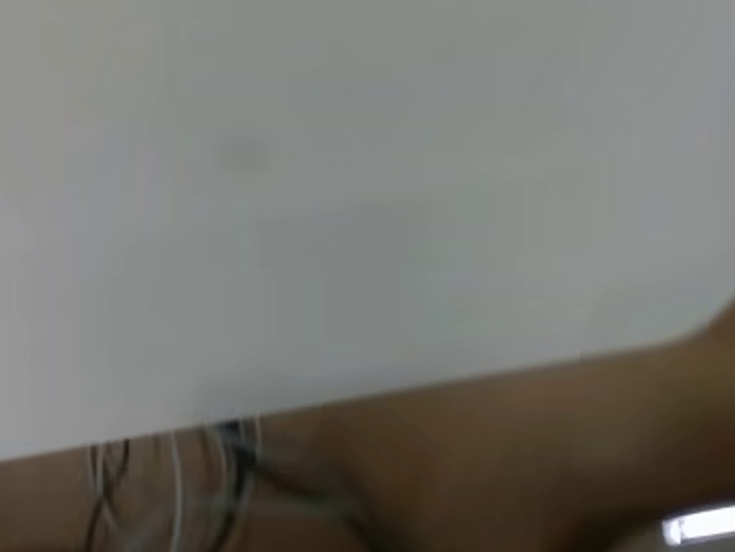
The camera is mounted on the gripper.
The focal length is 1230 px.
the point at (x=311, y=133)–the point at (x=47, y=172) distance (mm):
101
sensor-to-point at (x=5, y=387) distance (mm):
480
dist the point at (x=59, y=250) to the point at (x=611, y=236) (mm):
210
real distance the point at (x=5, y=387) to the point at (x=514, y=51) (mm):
232
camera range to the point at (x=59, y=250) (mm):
481
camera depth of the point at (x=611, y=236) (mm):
467
